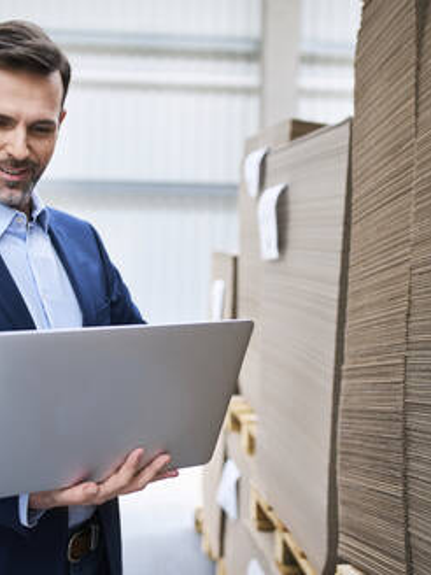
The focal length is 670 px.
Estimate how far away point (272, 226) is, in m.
1.816
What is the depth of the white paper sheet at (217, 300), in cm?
276.6
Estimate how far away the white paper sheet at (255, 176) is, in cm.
209.6
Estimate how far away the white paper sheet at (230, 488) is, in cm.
243.6
